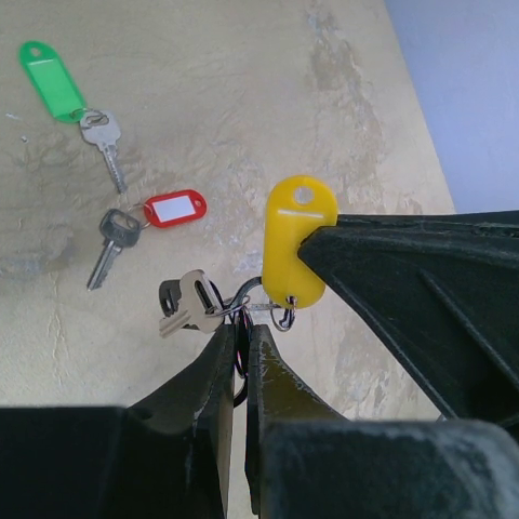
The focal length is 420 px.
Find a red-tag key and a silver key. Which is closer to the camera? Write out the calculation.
Red-tag key: at (170, 210), depth ≈ 28.1 cm
Silver key: at (199, 302), depth ≈ 15.5 cm
Compare the depths: 15.5 < 28.1
Answer: silver key
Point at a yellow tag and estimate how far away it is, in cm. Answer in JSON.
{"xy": [302, 204], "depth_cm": 12.7}
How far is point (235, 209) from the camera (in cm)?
32.4
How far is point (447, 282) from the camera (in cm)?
12.0
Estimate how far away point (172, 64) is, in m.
0.300
